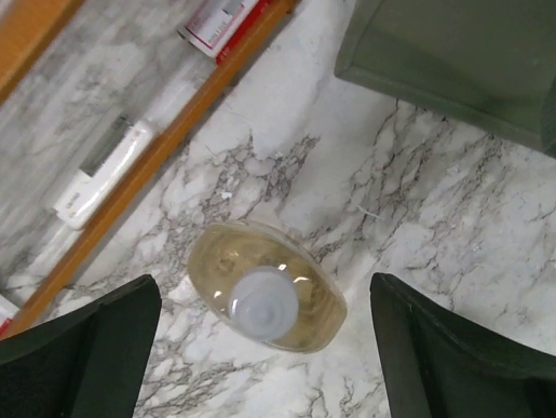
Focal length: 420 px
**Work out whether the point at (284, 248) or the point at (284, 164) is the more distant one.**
point at (284, 164)

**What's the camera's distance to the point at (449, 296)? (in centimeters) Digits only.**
35.7

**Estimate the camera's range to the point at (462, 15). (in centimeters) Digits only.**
23.2

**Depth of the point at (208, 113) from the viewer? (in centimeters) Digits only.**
36.0

